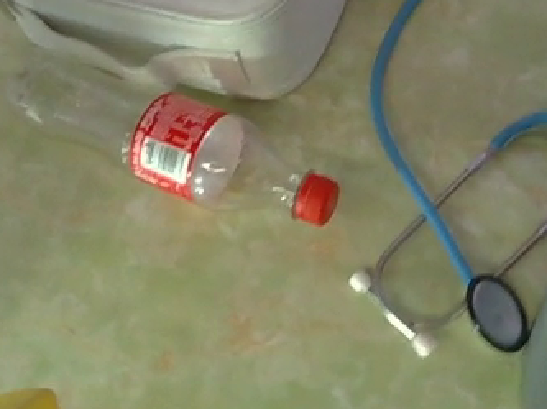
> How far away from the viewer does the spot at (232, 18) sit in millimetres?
380 mm.
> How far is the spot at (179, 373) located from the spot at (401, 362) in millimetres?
132 mm.
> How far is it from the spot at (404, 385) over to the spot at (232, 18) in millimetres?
236 mm.
